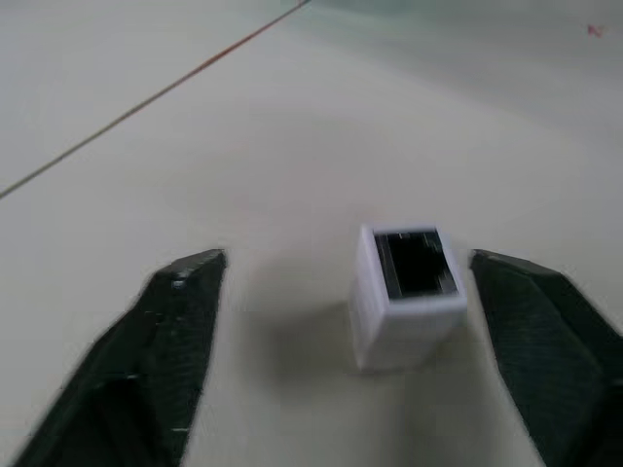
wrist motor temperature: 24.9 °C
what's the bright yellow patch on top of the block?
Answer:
It's black, not yellow.
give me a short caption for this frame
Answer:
Small white block between dark gripper fingers
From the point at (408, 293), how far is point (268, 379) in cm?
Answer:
4.0 cm
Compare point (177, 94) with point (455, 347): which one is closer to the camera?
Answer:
point (455, 347)
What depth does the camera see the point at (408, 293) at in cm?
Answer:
8.1 cm
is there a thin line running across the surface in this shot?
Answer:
Yes, a thin line runs diagonally across the upper left.
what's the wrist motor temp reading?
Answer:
24.9 °C
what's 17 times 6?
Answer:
102
